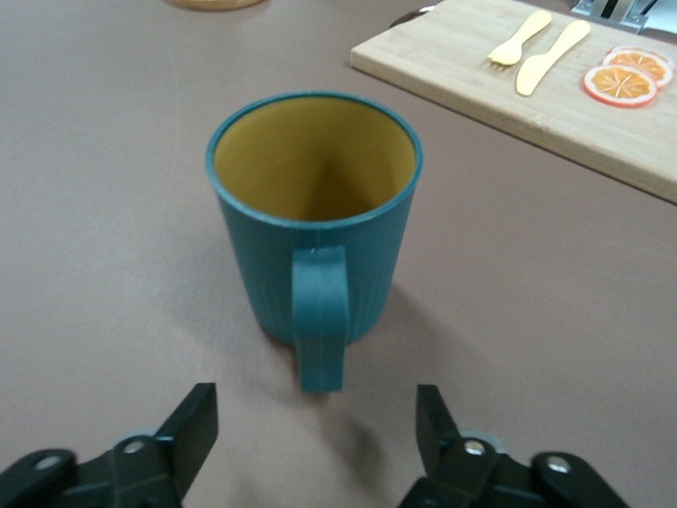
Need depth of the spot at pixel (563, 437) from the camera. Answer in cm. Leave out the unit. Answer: 18.4
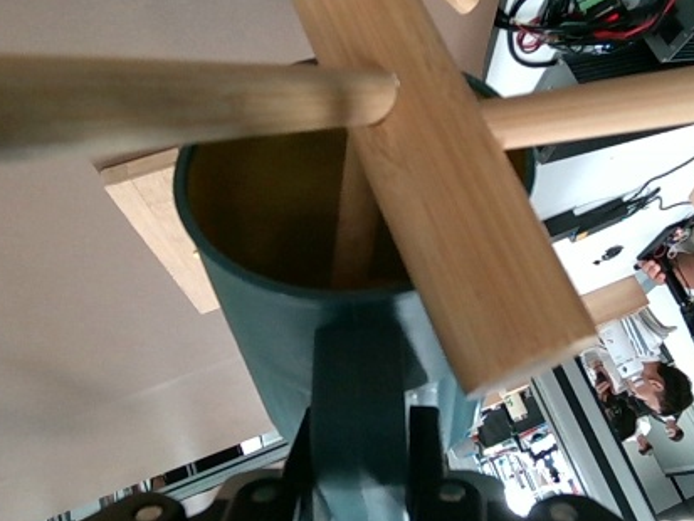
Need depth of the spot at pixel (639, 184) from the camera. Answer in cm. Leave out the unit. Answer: 105.8
